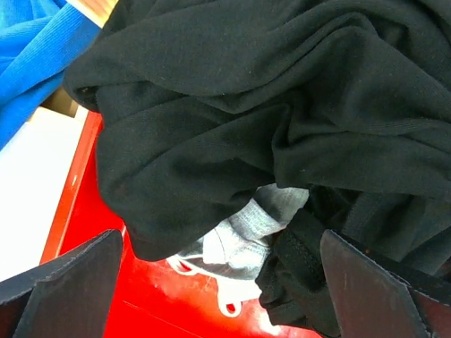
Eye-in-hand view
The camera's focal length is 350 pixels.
Measured from the camera, the grey garment located at [234, 251] is 22 cm away.
